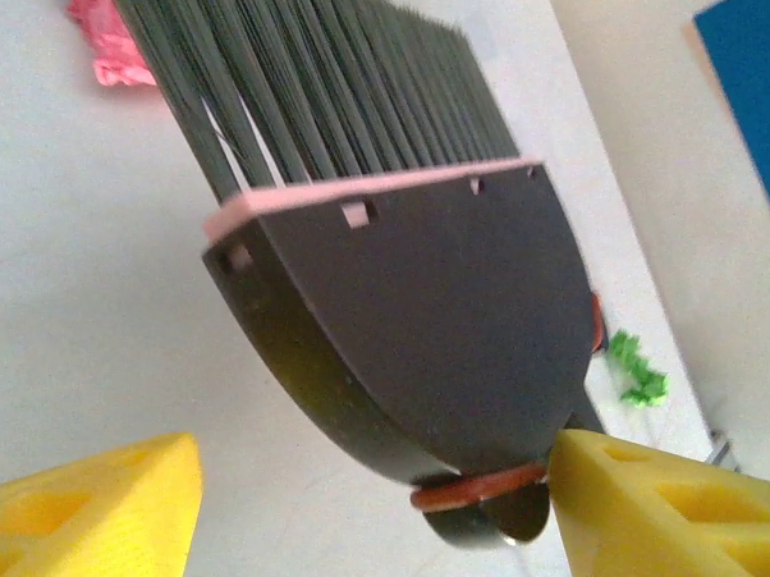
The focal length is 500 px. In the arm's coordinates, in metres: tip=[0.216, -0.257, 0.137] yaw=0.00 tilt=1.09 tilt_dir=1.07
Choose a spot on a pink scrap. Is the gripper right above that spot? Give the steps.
Pink scrap: pixel (119, 62)
Going straight down, the gripper lands at: (374, 456)
Error right in the image ≈ -0.045 m
Error up in the image ≈ 0.154 m
Image right, in the arm's axes = (cos(yaw), sin(yaw)) = (cos(0.00), sin(0.00)) = (1.000, 0.000)
Image up, in the arm's axes = (-sin(yaw), cos(yaw)) = (0.000, 1.000)
Move = error right × image right + error up × image up = -0.045 × (1.000, 0.000) + 0.154 × (0.000, 1.000) = (-0.045, 0.154) m
New position = tip + move = (0.216, -0.257) + (-0.045, 0.154) = (0.171, -0.103) m
Length of the move = √((-0.045)² + 0.154²) = 0.160 m
Lined up (within 0.02 m)? 0.160 ≥ 0.02, so no
